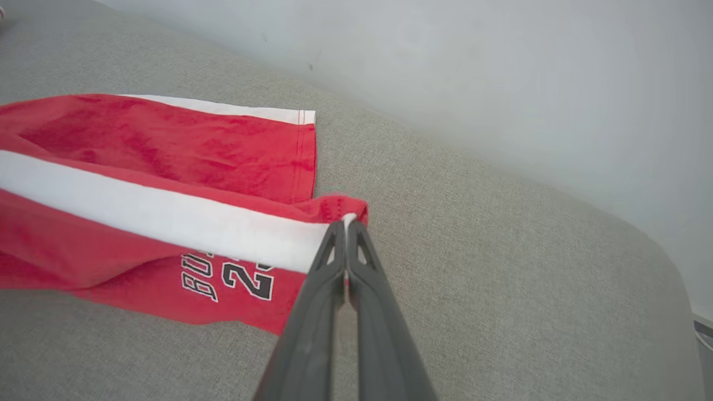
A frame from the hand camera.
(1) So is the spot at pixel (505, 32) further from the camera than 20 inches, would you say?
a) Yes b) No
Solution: b
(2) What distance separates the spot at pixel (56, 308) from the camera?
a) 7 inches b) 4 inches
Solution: a
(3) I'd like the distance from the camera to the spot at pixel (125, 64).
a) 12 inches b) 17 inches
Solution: a
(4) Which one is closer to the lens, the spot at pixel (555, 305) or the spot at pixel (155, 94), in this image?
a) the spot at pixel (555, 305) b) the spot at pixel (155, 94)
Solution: a
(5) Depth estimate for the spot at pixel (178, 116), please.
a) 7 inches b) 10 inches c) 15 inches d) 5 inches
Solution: b
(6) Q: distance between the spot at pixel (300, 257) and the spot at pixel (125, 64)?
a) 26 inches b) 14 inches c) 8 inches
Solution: b
